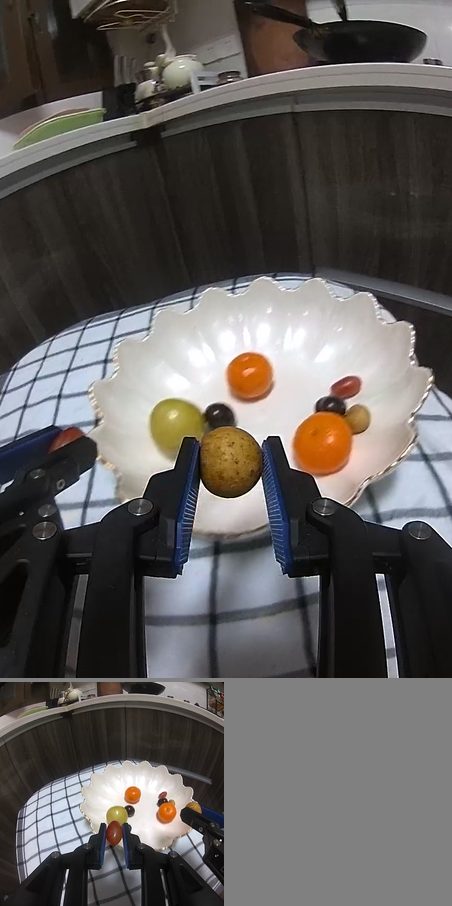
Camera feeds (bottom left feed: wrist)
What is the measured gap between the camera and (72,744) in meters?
0.660

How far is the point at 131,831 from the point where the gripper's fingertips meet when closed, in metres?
0.115

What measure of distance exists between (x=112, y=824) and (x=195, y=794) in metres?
0.716

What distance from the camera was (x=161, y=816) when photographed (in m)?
0.224

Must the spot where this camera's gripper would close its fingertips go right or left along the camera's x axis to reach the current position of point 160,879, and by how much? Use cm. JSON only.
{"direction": "right", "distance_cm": 2.6}

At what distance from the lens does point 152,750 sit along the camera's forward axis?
1.691 feet

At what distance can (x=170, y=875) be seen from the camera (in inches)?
1.85

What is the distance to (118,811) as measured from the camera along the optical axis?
0.218 metres

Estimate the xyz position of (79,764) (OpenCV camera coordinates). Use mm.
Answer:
(-252, -231, 780)

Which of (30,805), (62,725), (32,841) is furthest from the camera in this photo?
(62,725)

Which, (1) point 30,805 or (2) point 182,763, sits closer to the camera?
(1) point 30,805

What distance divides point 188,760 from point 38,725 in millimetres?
823

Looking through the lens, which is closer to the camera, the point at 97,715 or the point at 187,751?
the point at 187,751

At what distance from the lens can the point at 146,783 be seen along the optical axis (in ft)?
1.079

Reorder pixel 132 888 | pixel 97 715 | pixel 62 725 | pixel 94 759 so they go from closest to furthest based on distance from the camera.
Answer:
pixel 132 888
pixel 97 715
pixel 62 725
pixel 94 759

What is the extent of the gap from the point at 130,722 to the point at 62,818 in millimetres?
530

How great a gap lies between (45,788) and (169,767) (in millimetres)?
640

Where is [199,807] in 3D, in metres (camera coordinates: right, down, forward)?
(0.105, 0.014, 0.094)

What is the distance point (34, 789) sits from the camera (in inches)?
18.09

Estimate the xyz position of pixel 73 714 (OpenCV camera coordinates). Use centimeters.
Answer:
(-24.6, -50.6, 50.0)

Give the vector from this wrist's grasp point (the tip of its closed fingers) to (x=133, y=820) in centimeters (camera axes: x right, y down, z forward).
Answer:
(5.0, 2.3, 12.0)

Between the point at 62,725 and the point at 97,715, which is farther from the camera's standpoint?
the point at 62,725

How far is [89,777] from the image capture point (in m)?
0.398

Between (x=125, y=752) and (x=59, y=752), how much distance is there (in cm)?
40.6

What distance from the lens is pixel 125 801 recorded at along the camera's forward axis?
0.978 ft

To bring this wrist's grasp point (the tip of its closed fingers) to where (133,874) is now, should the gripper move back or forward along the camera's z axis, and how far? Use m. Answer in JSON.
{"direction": "forward", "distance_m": 0.031}

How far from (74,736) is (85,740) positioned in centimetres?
10.1
